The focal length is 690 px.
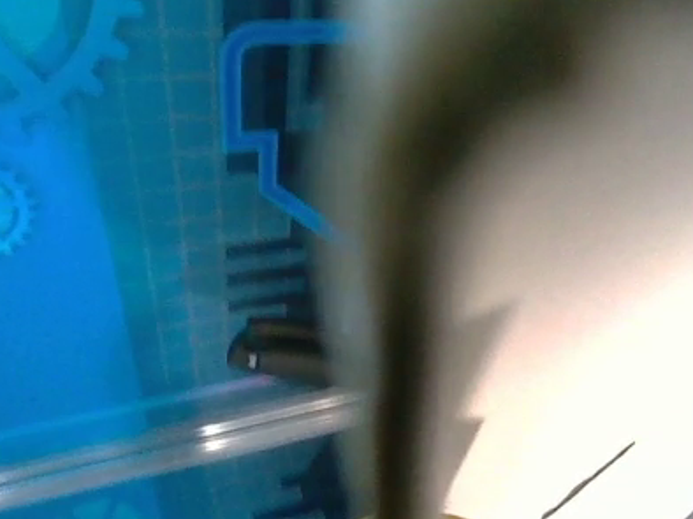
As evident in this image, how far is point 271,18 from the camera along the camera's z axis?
0.555 meters

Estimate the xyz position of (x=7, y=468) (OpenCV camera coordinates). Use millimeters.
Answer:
(-405, 252, 851)

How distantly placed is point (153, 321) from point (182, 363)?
0.285ft

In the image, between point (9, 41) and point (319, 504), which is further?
point (319, 504)

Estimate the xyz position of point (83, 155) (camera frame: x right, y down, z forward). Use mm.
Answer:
(-217, -85, 598)

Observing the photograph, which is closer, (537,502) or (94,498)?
(537,502)

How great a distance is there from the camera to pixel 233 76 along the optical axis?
58.3 centimetres

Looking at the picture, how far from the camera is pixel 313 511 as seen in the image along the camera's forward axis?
867mm

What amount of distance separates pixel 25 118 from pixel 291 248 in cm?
28.0

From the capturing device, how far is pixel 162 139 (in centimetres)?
60.8

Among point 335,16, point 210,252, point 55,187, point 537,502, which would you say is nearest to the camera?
point 537,502

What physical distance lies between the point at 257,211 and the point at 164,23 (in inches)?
8.24

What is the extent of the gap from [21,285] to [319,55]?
35.4cm

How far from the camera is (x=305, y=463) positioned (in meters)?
0.912

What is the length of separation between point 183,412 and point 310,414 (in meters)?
0.167

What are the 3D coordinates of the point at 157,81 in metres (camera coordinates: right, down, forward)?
(-0.148, -0.140, 0.569)

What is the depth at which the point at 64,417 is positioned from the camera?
0.830 metres

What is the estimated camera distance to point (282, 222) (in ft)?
2.338

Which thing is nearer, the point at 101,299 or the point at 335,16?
the point at 335,16

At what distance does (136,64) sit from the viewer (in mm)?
553

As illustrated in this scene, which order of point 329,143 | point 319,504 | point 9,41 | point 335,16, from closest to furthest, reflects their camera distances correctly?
point 9,41 < point 335,16 < point 329,143 < point 319,504

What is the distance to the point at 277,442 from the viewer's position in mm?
926

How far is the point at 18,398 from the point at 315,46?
0.510 m
